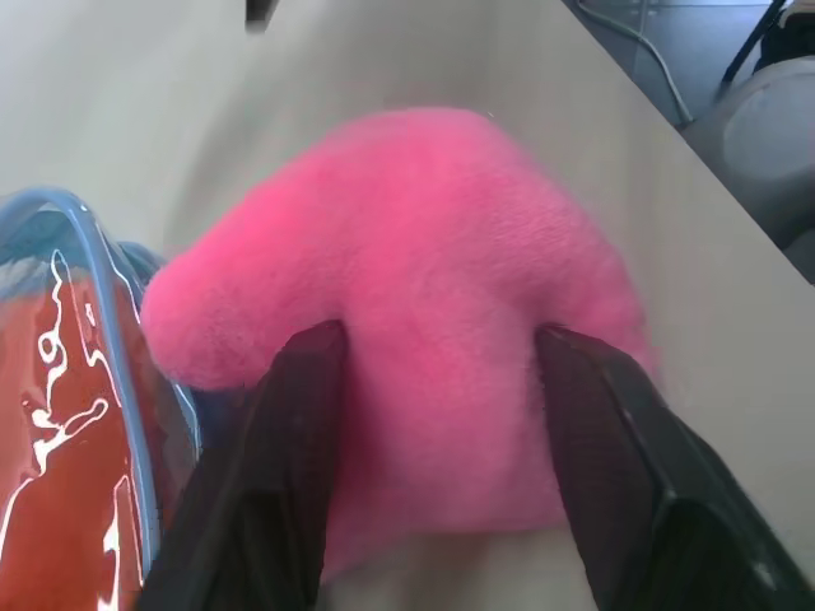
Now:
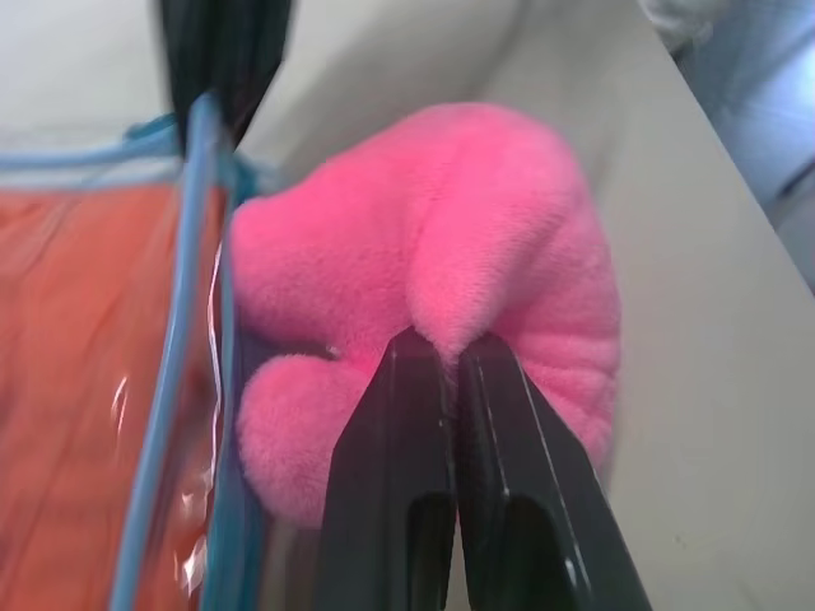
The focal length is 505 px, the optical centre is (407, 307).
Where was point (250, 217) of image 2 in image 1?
moved
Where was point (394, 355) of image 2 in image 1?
on the gripper
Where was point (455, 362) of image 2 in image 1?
moved
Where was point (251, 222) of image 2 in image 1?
moved
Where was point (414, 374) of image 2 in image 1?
on the gripper
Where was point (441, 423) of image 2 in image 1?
on the gripper
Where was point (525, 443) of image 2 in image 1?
on the gripper
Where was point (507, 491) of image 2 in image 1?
on the gripper
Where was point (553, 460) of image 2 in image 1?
on the gripper
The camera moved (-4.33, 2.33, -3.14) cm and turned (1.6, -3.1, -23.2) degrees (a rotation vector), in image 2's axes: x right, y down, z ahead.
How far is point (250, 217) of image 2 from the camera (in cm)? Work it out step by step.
In image 1: it moved, so can't triangulate
Estimated depth: about 11.3 cm
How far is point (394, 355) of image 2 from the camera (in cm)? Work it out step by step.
In image 1: it moves with the camera, so can't triangulate
Estimated depth: about 7.6 cm
